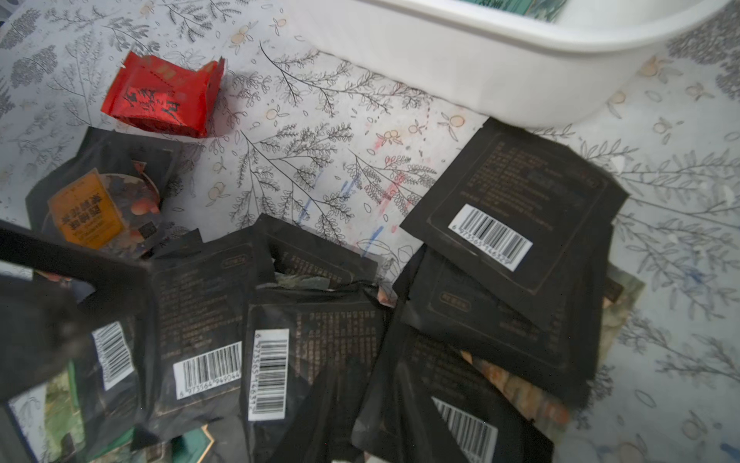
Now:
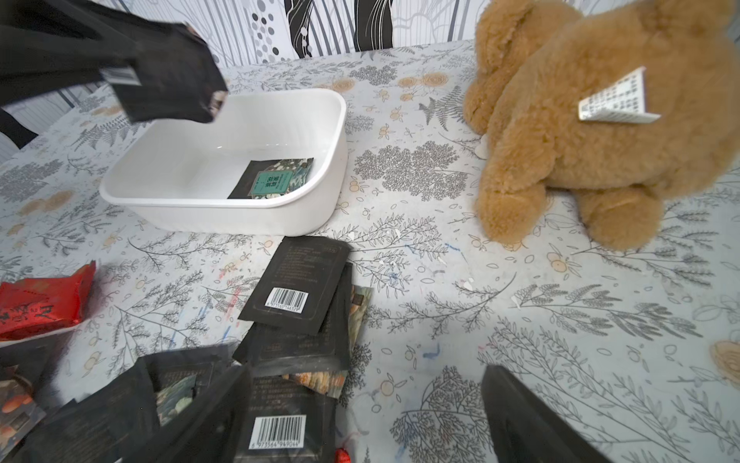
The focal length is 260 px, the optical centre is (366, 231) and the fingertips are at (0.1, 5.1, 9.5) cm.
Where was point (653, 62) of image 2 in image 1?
out of view
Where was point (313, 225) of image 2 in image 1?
[555, 119]
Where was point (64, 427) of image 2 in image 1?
[177, 273]
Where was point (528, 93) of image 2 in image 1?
out of view
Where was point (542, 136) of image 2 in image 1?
out of view
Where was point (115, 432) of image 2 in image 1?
[234, 307]
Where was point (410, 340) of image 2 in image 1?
[702, 406]
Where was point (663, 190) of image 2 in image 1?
out of view
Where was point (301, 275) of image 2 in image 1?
[521, 204]
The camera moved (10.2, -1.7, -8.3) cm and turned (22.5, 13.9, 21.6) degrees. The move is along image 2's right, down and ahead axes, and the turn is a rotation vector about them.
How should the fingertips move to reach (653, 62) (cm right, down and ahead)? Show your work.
Match in image 1: out of view, so can't triangulate
Depth ≈ 12.8 cm
Right of the camera ≈ 14.2 cm
Down from the camera ≈ -7.8 cm
From the fingertips = (right, down, depth) - fingertips = (14.2, -7.8, 12.8) - (0.1, 5.1, 9.5) = (14.1, -12.9, 3.3) cm
Between the fingers? no
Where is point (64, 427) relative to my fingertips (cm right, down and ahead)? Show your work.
Match in image 1: (177, 273)
Lens distortion: small, but non-square pixels can throw off triangulation
Depth ≈ 18.9 cm
Right of the camera ≈ -22.1 cm
Down from the camera ≈ 13.3 cm
From the fingertips = (right, down, depth) - fingertips = (-22.1, 13.3, 18.9) - (0.1, 5.1, 9.5) = (-22.2, 8.2, 9.4) cm
Between the fingers? no
